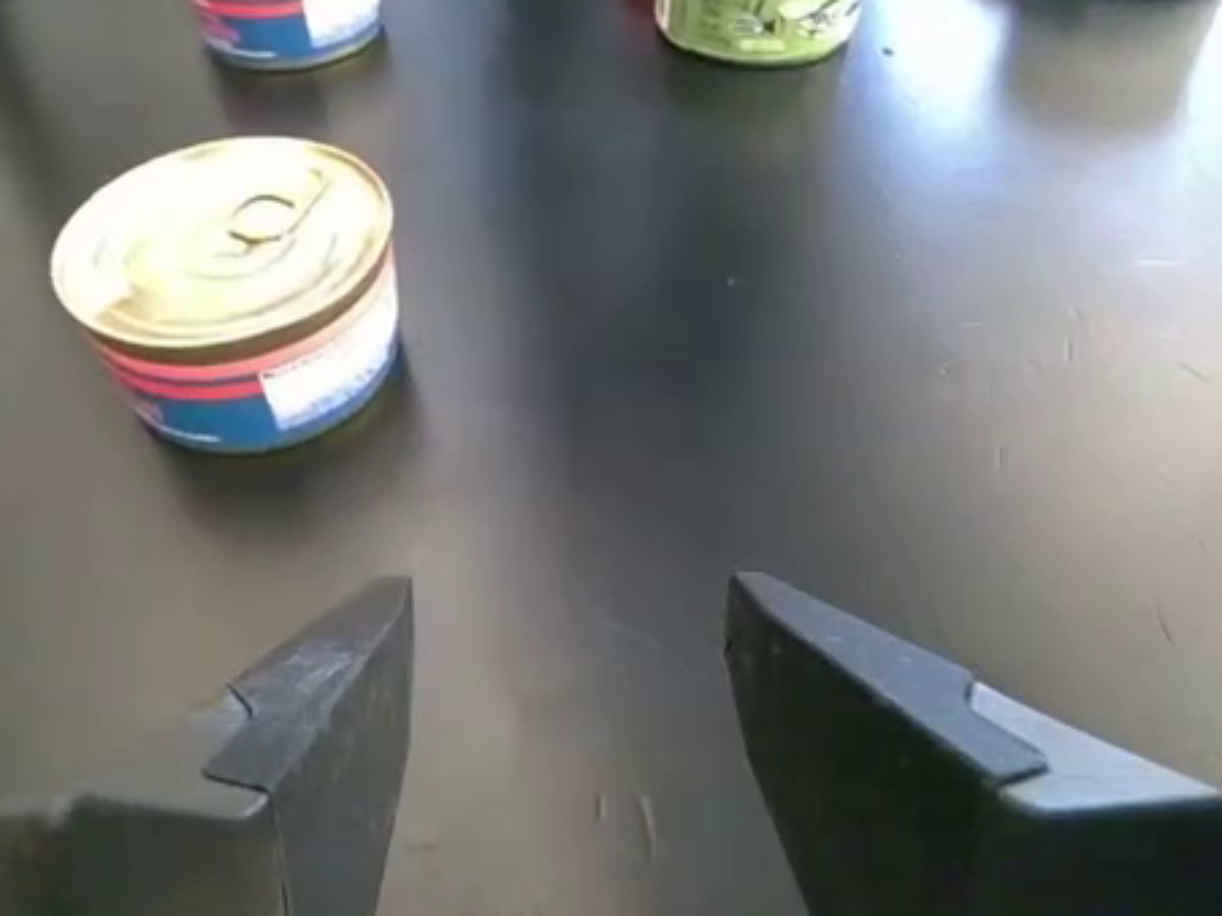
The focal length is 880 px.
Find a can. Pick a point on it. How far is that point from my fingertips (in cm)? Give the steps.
Where the fingertips would meet: pixel (585, 614), depth ≈ 10.9 cm
Can: pixel (220, 264), depth ≈ 22.0 cm
Forward = object depth − fingertip depth = 22.0 − 10.9 = 11.1 cm
Right of the fingertips ≈ -8.0 cm
Down from the fingertips ≈ -6.9 cm
Distance = √(forward² + right² + down²) = √(11.1² + (-8.0)² + (-6.9)²) = 15.3 cm
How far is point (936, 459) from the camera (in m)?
0.22
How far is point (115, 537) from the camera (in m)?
0.22
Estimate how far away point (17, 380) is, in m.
0.26
